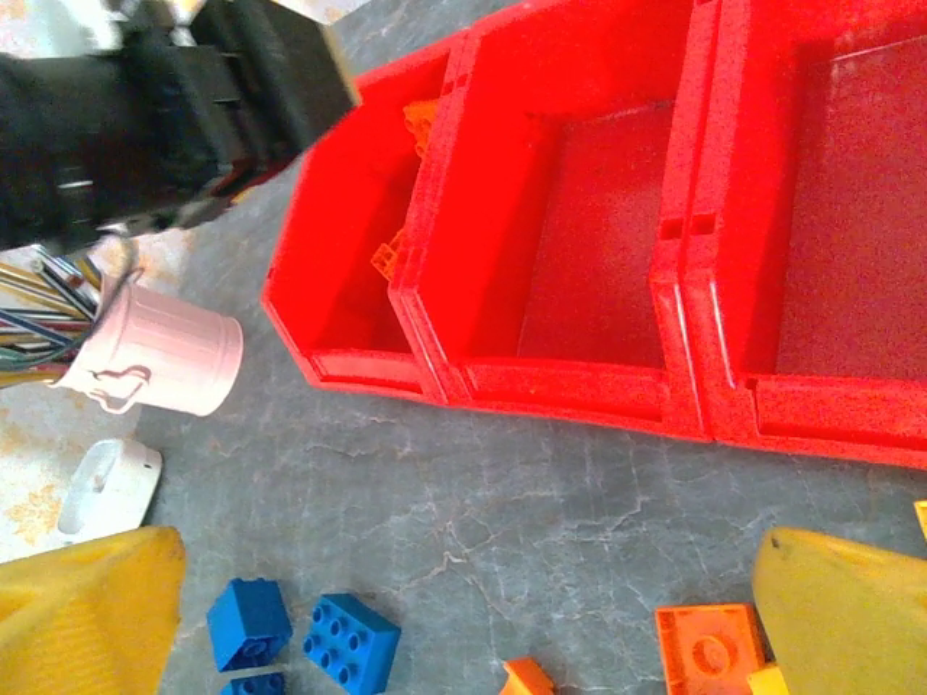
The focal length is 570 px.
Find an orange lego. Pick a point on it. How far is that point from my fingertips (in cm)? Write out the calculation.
Where the fingertips would meet: at (471, 555), depth ≈ 9.3 cm
Orange lego: at (710, 643), depth ≈ 19.2 cm
Ahead = object depth − fingertip depth = 19.2 − 9.3 = 9.9 cm
Right of the fingertips ≈ 8.2 cm
Down from the fingertips ≈ 6.8 cm
Total distance = √(ahead² + right² + down²) = √(9.9² + 8.2² + 6.8²) = 14.5 cm
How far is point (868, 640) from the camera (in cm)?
6.9
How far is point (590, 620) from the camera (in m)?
0.231
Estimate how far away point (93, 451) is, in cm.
51.8
